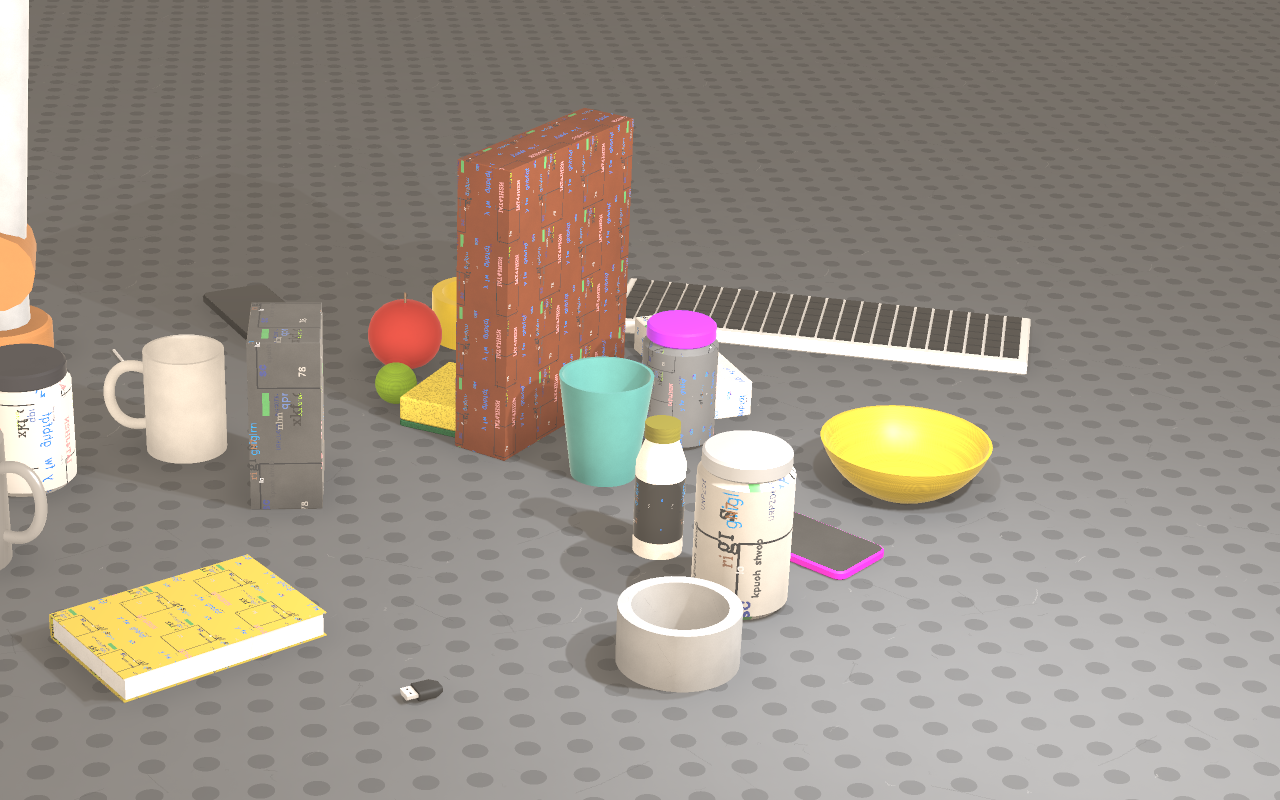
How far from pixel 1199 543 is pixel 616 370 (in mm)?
538

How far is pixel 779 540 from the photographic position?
6.048ft

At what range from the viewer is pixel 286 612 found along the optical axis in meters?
1.805

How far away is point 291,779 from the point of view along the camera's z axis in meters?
1.628

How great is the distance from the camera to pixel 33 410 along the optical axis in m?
1.982

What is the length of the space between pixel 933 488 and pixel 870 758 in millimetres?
405

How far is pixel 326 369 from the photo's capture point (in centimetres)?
230.2

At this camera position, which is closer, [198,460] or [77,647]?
[77,647]

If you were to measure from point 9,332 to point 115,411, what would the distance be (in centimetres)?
22.9

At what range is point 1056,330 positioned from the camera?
2.479 metres

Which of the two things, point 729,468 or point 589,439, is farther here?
point 589,439

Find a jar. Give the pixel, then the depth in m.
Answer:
(683,371), 2.120 m

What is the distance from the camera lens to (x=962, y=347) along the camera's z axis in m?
2.378

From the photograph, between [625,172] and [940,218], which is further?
[940,218]

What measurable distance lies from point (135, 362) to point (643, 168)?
100.1cm

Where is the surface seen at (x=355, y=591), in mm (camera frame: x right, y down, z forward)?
(-231, 155, 1884)

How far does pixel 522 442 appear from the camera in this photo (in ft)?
7.026

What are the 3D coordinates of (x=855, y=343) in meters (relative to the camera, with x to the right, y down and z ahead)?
(0.221, -0.058, 2.384)
